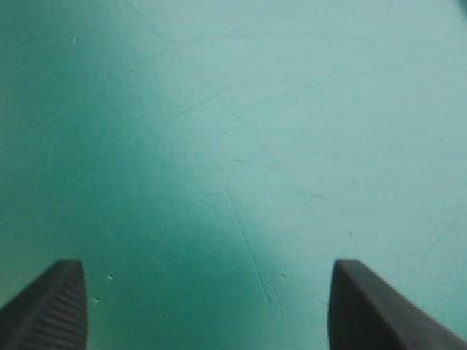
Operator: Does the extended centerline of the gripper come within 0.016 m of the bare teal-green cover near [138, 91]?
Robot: No
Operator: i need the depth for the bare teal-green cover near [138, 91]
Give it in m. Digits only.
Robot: 0.286
